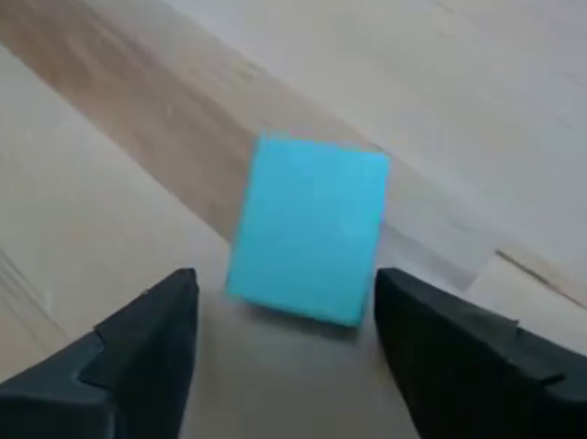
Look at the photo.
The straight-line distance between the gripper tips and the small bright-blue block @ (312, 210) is 21 mm.
